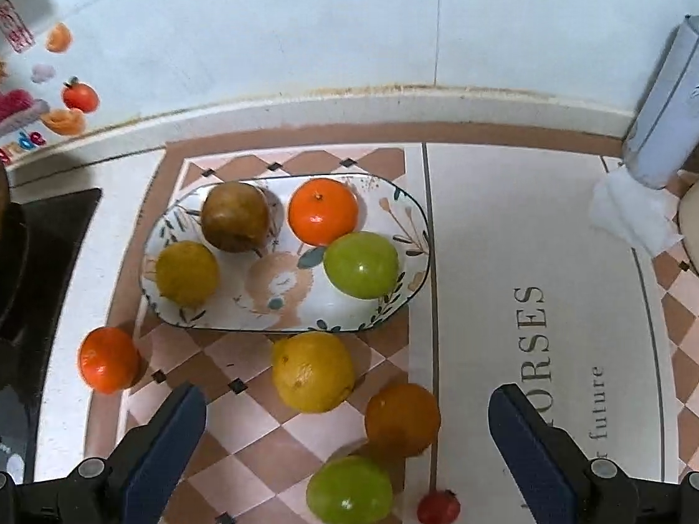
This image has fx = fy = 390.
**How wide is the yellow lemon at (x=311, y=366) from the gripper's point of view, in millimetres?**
56

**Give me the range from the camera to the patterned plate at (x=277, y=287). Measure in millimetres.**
344

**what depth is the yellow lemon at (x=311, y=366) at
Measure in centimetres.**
25.9

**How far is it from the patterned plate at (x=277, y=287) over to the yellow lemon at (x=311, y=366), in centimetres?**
10.7

